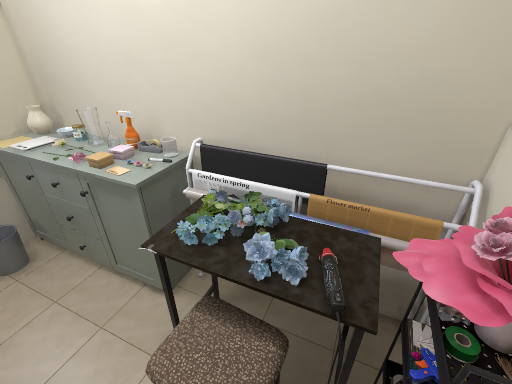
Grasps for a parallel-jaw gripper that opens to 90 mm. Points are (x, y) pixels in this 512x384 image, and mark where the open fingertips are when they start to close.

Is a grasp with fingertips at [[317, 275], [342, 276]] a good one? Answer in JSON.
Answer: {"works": true}

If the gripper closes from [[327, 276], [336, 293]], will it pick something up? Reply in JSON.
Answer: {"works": false, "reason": "too_narrow"}

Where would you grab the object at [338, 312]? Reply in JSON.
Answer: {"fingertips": [[320, 283], [343, 286]]}

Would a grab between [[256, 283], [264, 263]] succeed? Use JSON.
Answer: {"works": false, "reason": "blocked"}

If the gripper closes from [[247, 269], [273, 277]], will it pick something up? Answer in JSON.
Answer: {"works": true}

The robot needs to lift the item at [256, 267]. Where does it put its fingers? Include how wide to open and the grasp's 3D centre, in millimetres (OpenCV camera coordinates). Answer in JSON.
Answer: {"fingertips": [[247, 271], [273, 273]], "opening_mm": 82, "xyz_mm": [14, 249, 792]}

